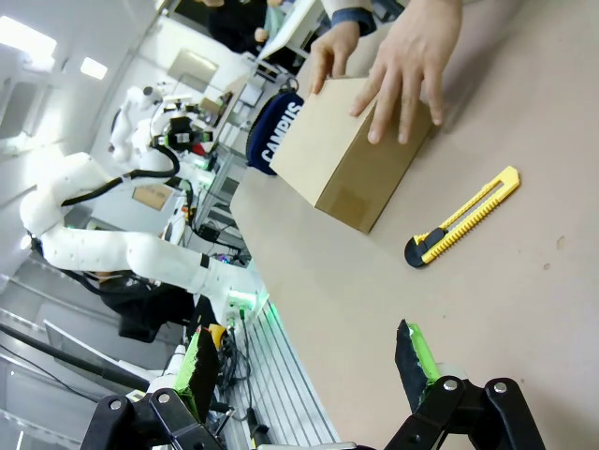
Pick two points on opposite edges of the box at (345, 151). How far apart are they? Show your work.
Actual span ≈ 14.4 cm
Edges: (314, 206), (374, 102)
Span in the image = √((374 − 314)² + (206 − 102)²) = 120 px
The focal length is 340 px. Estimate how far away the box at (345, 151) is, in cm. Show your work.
Distance from the camera = focal length × actual span ÷ span in the image = 340 × 14.4 ÷ 120 = 40.8 cm
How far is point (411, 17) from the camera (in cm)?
31.4
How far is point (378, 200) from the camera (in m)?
0.421
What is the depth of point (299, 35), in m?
1.551
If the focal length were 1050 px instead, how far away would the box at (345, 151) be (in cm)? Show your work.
Distance from the camera = focal length × actual span ÷ span in the image = 1050 × 14.4 ÷ 120 = 126.0 cm
